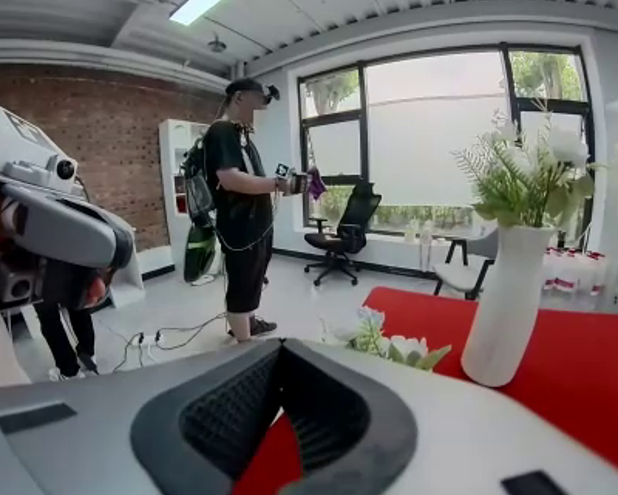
> Length of the straight line joining point [149, 285] and point [402, 283]?
Options: 8.28 m | 4.09 m | 5.82 m | 2.88 m
2.88 m
> Quick one: depth of point [346, 105]?
Options: 2.76 m | 10.92 m | 4.36 m | 6.90 m
2.76 m
> In the actual world, point [195, 37] is how far from point [195, 302]?
Options: 3.02 m | 11.81 m | 23.35 m | 5.98 m
3.02 m
> Where along the depth axis is point [149, 285], counting from the camera?
Options: 4.81 m | 2.38 m
2.38 m
> Find the real distance, not the image one, between point [346, 105] and point [91, 183].
Options: 1.68 m | 6.21 m | 11.92 m | 3.23 m
3.23 m
> What's the range from the camera to point [91, 183]?
Options: 0.91 m | 1.86 m
1.86 m
